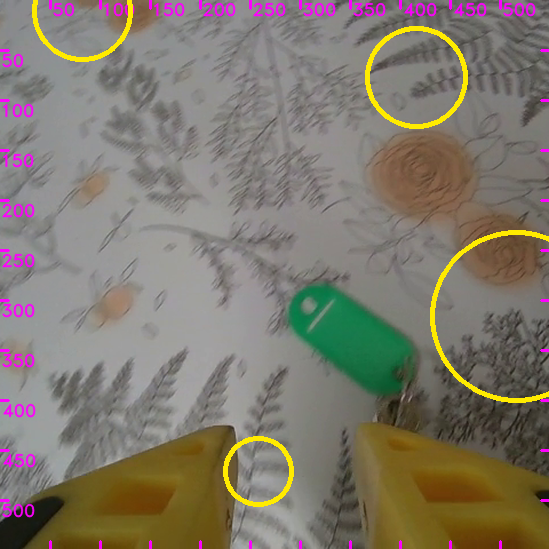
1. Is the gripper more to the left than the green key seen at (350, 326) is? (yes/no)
Yes
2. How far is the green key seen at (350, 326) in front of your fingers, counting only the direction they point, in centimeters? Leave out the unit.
6.1
